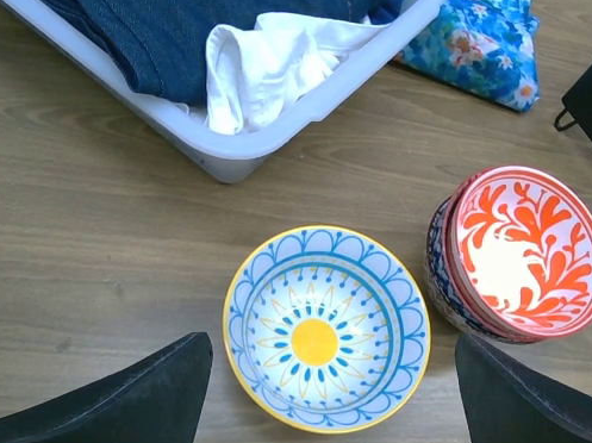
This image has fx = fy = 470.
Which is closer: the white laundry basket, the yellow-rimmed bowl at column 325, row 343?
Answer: white laundry basket
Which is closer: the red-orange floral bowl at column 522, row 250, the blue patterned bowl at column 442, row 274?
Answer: blue patterned bowl
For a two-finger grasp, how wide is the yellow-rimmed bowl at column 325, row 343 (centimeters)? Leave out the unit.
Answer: 12
